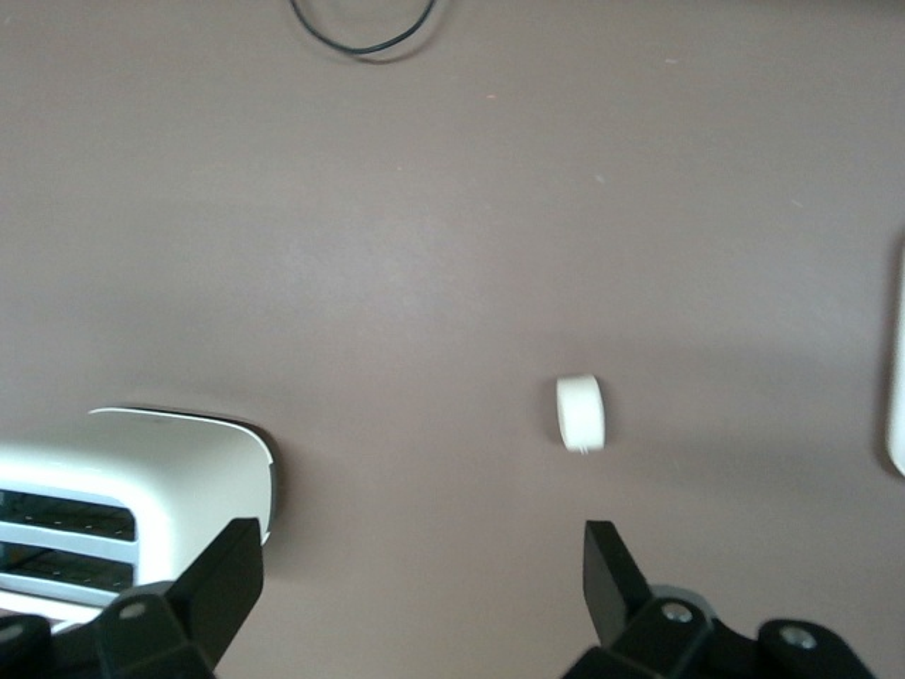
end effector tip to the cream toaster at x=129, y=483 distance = 330mm
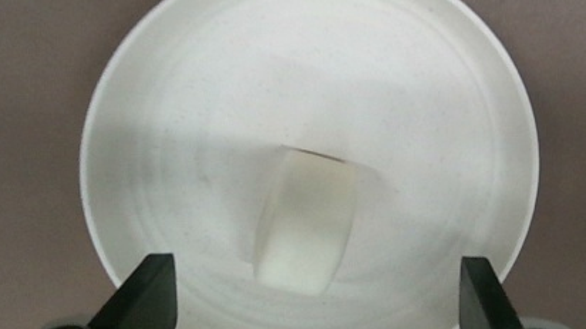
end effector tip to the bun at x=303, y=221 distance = 64mm
